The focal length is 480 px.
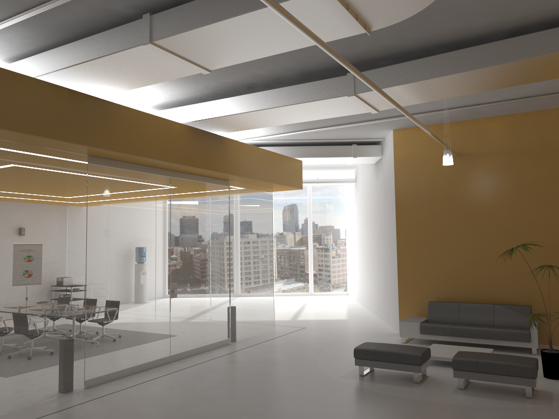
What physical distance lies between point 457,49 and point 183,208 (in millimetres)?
5123

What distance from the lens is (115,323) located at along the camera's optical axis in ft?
23.8

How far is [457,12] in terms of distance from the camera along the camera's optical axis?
537 centimetres

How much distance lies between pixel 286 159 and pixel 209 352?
14.9ft

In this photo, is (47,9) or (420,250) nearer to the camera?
(47,9)

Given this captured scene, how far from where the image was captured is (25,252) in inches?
239

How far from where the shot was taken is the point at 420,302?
1037 centimetres

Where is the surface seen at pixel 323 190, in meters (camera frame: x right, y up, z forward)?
(1.74, 0.74, 18.91)

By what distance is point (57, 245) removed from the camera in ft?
21.2

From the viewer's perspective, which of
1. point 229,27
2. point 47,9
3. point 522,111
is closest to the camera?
point 229,27

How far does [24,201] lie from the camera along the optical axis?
6.10m

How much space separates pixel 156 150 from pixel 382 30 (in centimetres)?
375

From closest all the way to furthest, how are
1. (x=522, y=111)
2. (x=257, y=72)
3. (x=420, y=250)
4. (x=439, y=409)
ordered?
(x=439, y=409) < (x=257, y=72) < (x=522, y=111) < (x=420, y=250)

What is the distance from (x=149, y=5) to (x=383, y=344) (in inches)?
221

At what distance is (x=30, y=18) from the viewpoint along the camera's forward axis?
5360mm

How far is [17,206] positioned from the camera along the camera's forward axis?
6.01 m

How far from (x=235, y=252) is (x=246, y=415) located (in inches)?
184

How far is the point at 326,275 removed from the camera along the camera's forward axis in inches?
735

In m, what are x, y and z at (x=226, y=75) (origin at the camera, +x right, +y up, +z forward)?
(-0.79, 2.01, 7.23)

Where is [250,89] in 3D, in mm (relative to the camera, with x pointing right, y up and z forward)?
(-478, 1962, 7927)

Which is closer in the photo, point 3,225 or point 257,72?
point 3,225

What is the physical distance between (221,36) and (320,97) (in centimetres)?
229

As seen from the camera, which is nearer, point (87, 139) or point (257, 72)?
point (87, 139)
